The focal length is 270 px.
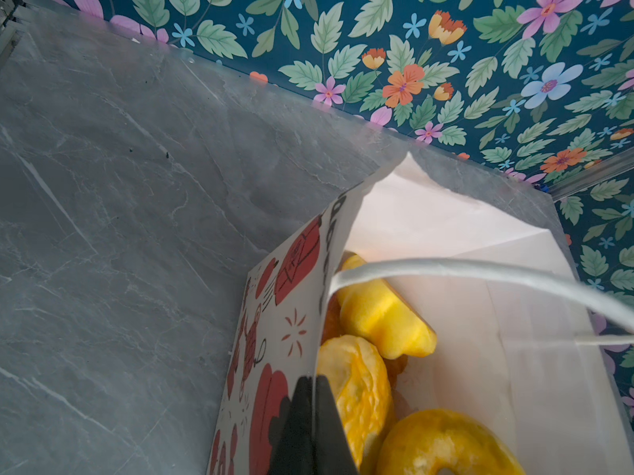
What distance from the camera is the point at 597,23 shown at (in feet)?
1.334

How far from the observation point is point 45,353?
0.798 ft

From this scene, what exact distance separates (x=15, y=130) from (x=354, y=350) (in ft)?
1.384

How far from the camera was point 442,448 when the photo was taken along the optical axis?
150 millimetres

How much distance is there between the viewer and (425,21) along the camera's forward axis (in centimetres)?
40.6

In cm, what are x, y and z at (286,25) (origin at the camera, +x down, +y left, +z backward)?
(-30.4, 4.7, -40.9)

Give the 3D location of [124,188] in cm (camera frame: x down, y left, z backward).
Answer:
(-5.5, 23.1, -31.7)

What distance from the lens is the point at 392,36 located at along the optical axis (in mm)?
421

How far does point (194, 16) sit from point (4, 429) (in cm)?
50.1

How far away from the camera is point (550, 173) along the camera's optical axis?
708 mm

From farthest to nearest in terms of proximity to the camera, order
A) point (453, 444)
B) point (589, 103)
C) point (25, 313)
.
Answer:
point (589, 103), point (25, 313), point (453, 444)

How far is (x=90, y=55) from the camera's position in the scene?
35.8 cm

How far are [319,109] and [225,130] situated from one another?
7.14 inches

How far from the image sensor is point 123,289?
0.283m

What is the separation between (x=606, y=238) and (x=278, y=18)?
873 mm

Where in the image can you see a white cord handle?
(484, 271)

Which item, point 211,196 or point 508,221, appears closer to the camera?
point 508,221

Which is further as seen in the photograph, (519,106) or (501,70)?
(519,106)
